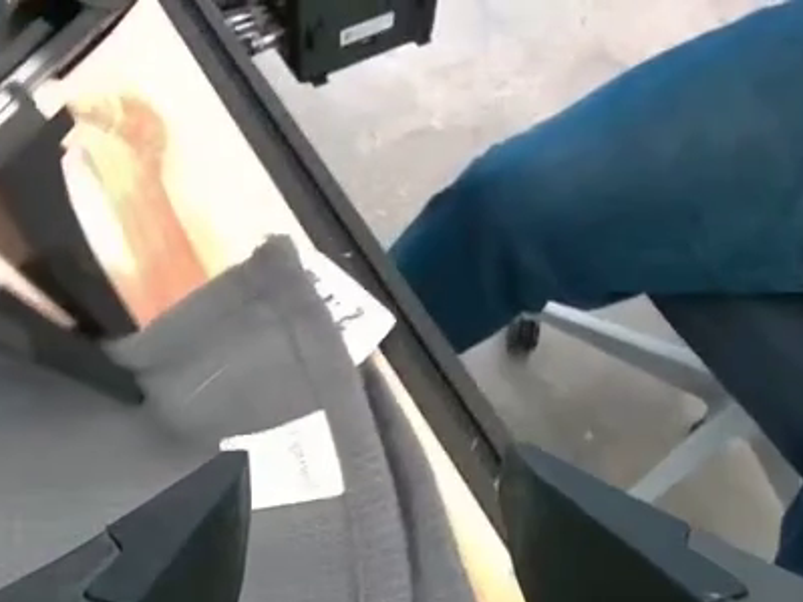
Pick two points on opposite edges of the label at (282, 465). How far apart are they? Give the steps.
Physical size ≈ 2.4 cm
Edge pixels: (272, 429), (294, 504)
Size in the image = √((294 − 272)² + (504 − 429)²) = 78 px
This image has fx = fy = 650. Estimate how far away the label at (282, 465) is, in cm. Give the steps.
Depth = focal length × physical size ÷ size in the image = 650 × 2.4 ÷ 78 = 20.0 cm
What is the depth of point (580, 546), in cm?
8.0
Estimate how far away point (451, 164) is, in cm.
131.9
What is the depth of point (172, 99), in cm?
25.8
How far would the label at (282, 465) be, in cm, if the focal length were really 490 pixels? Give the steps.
Depth = focal length × physical size ÷ size in the image = 490 × 2.4 ÷ 78 = 15.1 cm
